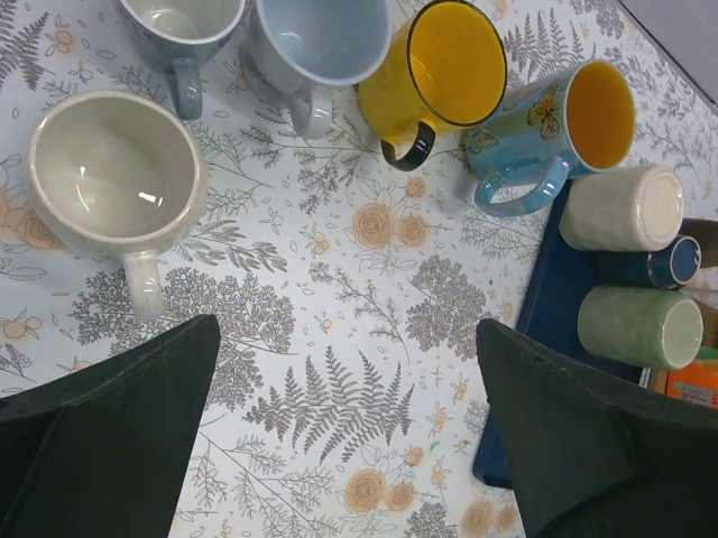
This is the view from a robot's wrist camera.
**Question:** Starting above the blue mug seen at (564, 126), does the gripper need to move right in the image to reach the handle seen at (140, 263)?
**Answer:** no

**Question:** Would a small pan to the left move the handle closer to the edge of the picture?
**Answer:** no

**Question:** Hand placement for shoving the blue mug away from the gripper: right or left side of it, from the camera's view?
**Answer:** left

